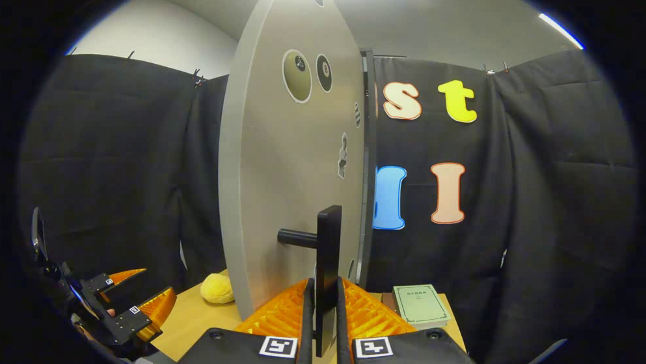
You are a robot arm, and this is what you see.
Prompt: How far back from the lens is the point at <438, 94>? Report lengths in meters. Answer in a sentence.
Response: The depth of the point at <438, 94> is 0.596 meters.

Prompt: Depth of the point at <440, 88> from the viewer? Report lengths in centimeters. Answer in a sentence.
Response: Measured from the camera, the point at <440, 88> is 59.4 centimeters away.

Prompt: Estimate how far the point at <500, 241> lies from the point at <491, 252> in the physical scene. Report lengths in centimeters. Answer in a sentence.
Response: Measured in 3D, the distance from the point at <491, 252> to the point at <500, 241> is 6.4 centimeters.

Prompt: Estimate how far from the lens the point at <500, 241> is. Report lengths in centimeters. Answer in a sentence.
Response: The distance between the lens and the point at <500, 241> is 58.6 centimeters.

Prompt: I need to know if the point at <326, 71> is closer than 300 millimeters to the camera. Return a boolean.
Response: True

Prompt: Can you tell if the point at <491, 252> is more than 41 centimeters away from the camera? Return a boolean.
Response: True

